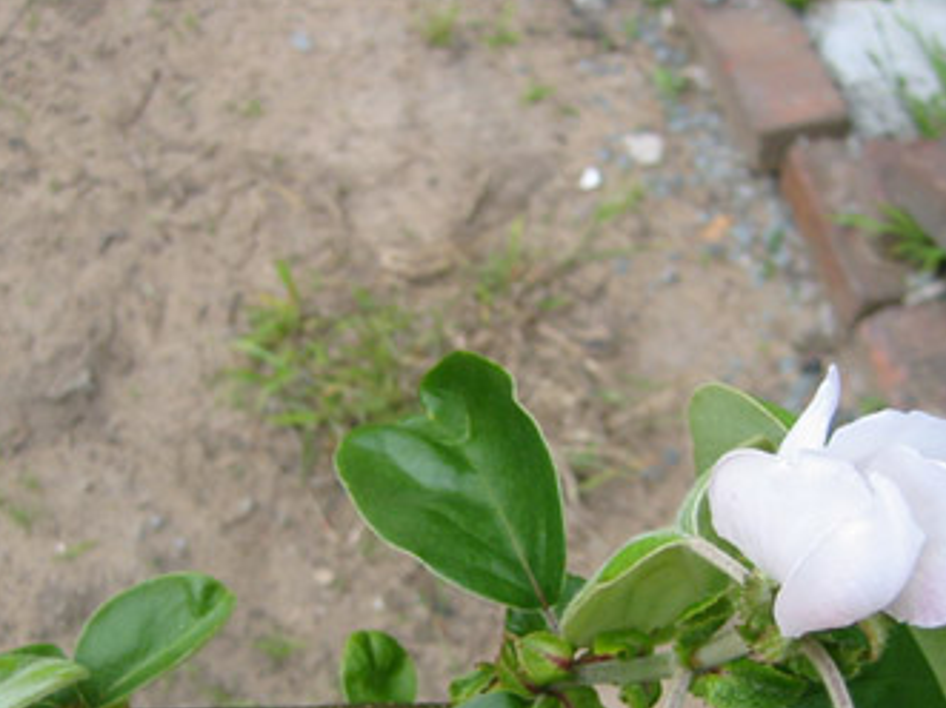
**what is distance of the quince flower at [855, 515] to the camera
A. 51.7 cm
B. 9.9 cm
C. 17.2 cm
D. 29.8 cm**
D

